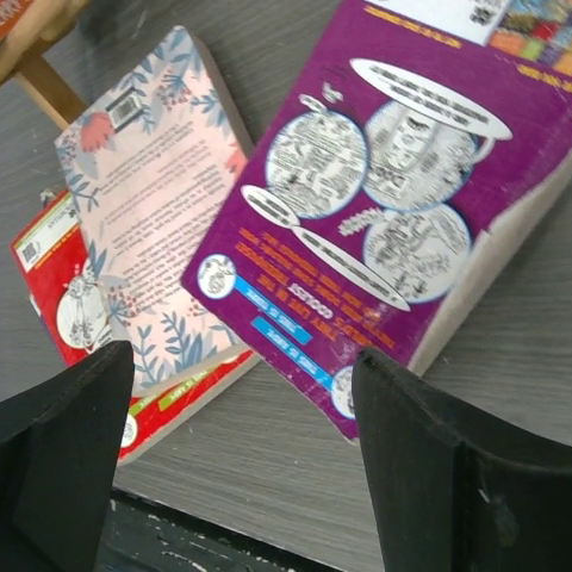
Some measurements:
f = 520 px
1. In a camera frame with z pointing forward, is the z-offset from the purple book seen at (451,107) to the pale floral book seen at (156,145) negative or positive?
positive
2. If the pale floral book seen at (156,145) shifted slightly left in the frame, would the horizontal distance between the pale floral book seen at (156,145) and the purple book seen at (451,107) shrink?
no
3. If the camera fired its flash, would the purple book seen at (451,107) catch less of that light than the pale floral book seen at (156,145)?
no
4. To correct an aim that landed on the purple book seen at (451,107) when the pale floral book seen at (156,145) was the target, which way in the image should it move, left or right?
left
